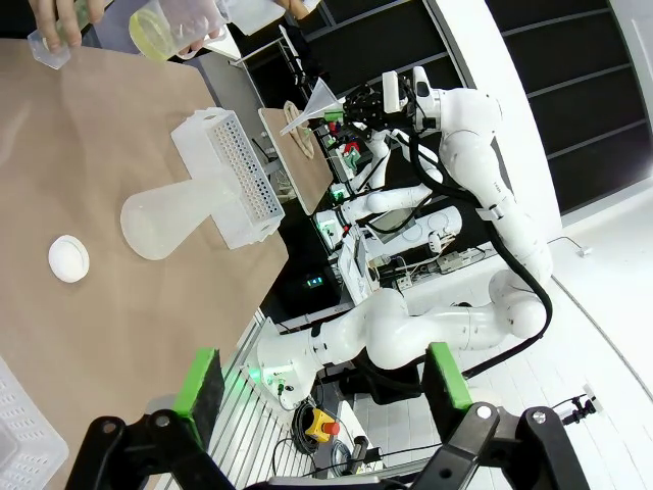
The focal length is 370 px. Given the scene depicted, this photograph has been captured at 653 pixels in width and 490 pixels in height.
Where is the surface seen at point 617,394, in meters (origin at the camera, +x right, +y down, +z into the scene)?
(2.241, 1.091, 2.016)

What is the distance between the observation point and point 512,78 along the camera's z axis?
401.0cm

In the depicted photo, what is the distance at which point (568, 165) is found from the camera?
14.407 ft

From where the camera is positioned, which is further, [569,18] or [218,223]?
[569,18]

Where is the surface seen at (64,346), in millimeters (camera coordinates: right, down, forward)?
(-271, 99, 309)

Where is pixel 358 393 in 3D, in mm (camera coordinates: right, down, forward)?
(333, 1382, 3408)

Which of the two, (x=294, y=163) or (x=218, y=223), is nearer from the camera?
(x=218, y=223)

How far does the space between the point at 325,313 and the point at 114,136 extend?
5.846ft

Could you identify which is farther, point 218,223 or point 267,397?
point 267,397

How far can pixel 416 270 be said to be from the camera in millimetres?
5357

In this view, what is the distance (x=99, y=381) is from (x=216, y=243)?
39.6cm

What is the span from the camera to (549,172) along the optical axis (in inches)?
171.30

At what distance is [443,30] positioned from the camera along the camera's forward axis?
407.0cm

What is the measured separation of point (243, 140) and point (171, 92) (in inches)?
8.29

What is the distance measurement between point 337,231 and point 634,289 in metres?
3.218

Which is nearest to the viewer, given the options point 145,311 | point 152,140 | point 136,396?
point 136,396

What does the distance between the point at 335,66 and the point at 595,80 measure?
3.828 m

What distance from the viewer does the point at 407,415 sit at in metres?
3.054

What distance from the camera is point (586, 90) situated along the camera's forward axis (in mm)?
3939

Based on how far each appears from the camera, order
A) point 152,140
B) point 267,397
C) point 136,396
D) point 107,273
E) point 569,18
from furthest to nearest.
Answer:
point 569,18 > point 267,397 > point 152,140 > point 107,273 > point 136,396

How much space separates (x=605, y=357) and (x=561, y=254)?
1987 millimetres

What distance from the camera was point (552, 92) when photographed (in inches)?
160.20

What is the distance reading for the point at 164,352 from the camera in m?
0.455
